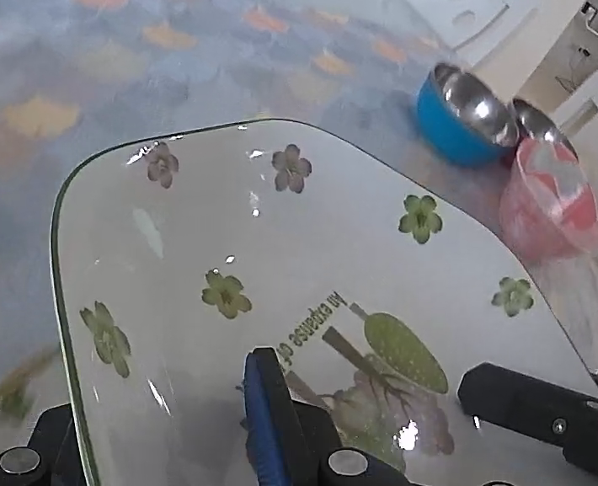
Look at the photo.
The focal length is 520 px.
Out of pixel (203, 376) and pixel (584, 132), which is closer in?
Pixel (203, 376).

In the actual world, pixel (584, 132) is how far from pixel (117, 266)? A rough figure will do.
0.80 metres.

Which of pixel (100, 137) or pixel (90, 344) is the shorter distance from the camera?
Pixel (90, 344).

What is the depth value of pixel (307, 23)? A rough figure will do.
0.61 metres.

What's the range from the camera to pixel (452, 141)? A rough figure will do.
0.51 metres.

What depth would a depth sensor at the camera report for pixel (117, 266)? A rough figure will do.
0.12 metres.

